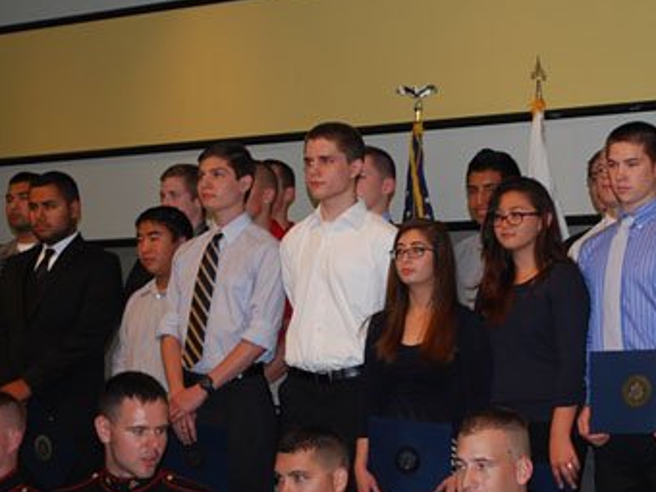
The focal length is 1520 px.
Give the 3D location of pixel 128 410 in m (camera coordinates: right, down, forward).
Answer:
(-0.57, 0.47, 4.42)

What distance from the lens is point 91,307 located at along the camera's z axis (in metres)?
5.99

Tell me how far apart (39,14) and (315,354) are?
433 centimetres

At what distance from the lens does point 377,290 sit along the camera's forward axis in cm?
508

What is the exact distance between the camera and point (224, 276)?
5502mm

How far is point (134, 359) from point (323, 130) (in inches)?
57.2

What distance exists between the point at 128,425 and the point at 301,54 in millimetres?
3623

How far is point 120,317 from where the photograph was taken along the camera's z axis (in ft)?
20.1

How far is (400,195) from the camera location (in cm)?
725

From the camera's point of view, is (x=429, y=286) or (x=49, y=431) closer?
(x=429, y=286)

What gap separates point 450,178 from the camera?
23.5 ft

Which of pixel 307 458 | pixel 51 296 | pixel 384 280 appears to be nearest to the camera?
pixel 307 458

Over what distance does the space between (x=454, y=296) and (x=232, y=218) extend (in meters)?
1.19

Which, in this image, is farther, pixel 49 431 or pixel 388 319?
pixel 49 431

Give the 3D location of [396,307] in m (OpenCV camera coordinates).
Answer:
(0.22, 0.19, 4.79)

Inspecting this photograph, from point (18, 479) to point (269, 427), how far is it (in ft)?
2.98

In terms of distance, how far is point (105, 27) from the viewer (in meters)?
8.43

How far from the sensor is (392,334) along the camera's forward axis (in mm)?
4740

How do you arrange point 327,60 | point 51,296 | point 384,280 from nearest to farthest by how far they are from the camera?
point 384,280 → point 51,296 → point 327,60

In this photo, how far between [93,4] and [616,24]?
317 cm

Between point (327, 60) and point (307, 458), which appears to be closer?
point (307, 458)

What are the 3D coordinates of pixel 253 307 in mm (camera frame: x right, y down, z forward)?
(-264, 220, 5465)

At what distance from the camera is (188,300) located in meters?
5.61
